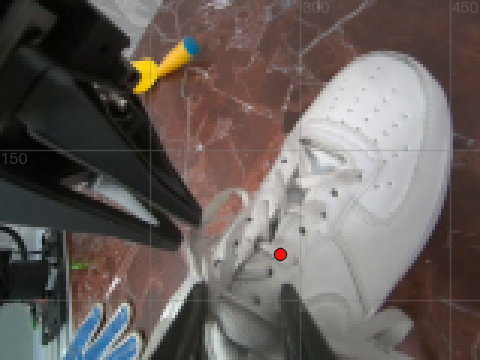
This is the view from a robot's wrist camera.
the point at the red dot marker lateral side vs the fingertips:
Right
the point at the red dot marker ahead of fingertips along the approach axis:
0.014 meters
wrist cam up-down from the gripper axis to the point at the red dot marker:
0.006 meters up
